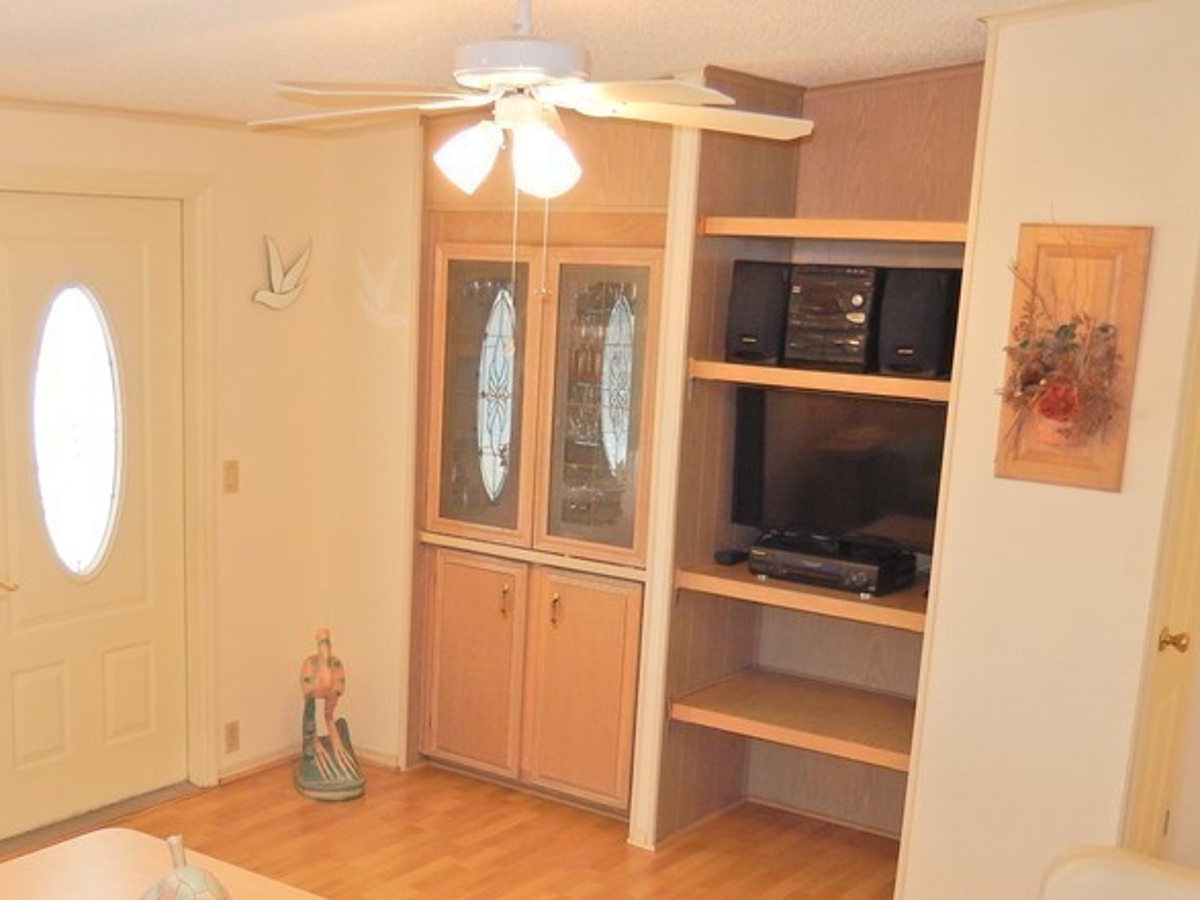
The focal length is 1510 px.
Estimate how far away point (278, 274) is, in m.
5.31
